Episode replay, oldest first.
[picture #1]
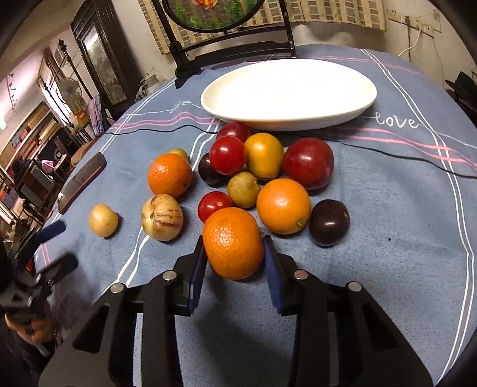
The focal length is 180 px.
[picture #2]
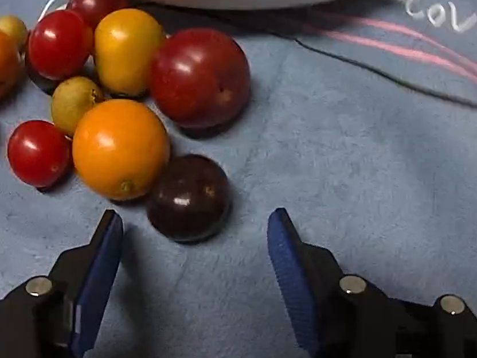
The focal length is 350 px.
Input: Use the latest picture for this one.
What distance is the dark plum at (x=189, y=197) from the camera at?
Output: 0.112 meters or so.
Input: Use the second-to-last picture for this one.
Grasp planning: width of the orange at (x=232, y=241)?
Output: Around 0.031 meters, I'd say.
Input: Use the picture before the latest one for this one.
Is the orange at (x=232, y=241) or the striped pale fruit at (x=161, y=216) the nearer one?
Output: The orange is nearer.
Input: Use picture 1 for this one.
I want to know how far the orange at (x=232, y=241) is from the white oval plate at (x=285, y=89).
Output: They're about 0.262 meters apart.
